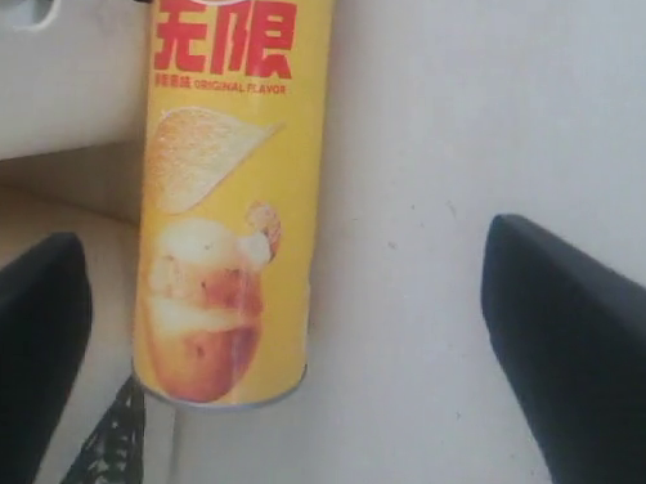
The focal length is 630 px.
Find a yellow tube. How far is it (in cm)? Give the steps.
Position in the image: (236, 155)
Edge pixels: (146, 129), (321, 142)
Apparent size = √((321 − 146)² + (142 − 129)²) = 175 px
Physical size ≈ 5.8 cm
Depth = focal length × physical size ÷ apparent size = 630 × 5.8 ÷ 175 = 20.9 cm
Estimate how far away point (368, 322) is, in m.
0.253
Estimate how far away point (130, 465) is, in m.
0.255
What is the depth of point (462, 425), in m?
0.234
